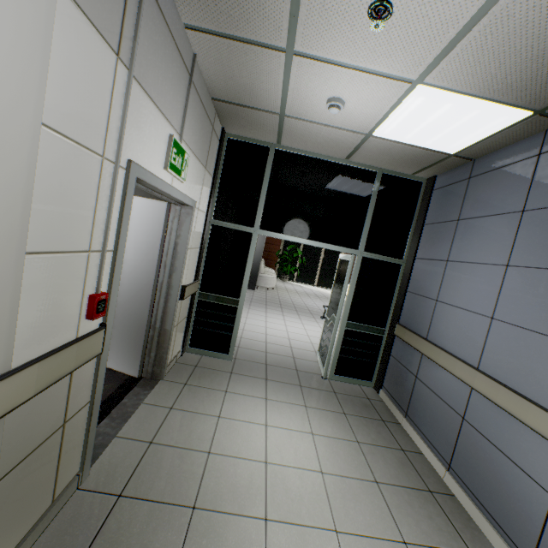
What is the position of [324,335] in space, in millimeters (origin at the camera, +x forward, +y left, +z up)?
(4953, -921, -1107)

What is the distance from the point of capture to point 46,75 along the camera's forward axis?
0.98m

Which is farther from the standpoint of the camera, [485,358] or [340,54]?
[485,358]

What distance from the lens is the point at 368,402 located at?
3848 mm

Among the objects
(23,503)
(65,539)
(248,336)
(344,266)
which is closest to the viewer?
(23,503)

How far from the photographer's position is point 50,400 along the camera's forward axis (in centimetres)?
141

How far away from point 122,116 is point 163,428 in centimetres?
252

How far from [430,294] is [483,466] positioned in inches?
70.5

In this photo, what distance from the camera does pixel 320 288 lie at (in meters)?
16.5

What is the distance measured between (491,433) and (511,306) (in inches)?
42.1

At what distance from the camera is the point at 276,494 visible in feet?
6.88

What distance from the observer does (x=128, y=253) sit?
10.5 ft

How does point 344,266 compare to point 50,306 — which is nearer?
point 50,306

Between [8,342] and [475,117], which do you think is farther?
[475,117]

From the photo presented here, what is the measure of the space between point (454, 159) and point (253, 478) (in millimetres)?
3914

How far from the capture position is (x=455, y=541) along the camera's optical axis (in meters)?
2.02

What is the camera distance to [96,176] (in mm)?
1404

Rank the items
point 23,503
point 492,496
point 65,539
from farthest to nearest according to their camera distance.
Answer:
point 492,496
point 65,539
point 23,503

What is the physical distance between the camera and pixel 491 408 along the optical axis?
2.30 m

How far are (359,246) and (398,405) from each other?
7.37ft

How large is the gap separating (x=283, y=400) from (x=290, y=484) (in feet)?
4.01

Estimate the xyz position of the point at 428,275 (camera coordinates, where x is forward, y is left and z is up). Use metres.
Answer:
(3.55, -2.00, -0.02)

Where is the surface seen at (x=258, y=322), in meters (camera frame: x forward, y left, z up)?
(6.63, 0.38, -1.17)
